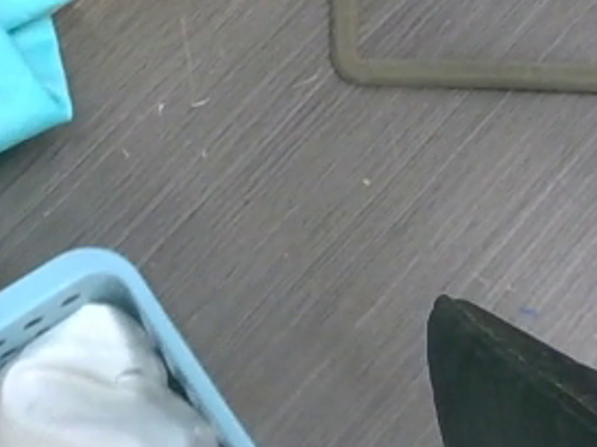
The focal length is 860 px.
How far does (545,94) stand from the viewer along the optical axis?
0.39m

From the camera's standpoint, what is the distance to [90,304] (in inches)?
11.60

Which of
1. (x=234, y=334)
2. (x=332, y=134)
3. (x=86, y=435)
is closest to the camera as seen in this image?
(x=86, y=435)

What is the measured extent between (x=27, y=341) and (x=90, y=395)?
0.097 feet

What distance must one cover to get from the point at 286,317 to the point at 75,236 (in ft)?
0.32

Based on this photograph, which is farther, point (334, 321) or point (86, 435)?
point (334, 321)

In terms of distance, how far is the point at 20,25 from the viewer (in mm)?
325

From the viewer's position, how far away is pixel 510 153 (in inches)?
15.18

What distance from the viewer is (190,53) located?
1.269 ft

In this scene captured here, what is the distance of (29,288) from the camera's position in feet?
0.89

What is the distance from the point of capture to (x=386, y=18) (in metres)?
0.40

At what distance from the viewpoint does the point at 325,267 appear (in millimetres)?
366

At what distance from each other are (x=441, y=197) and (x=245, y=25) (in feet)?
0.39

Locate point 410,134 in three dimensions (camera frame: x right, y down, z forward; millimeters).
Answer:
(48, -39, 385)

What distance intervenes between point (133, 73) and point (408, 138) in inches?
4.96

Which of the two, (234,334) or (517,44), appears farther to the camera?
(517,44)

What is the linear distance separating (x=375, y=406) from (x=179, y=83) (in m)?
0.16

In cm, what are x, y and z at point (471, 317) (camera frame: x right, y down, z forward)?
(2.6, 1.4, 13.5)

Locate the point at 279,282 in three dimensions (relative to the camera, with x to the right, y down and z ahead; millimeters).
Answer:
(-9, 25, 363)

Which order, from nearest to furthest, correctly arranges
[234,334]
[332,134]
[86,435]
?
[86,435], [234,334], [332,134]

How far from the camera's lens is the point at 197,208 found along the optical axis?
0.37m

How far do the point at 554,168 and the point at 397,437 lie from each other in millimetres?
135
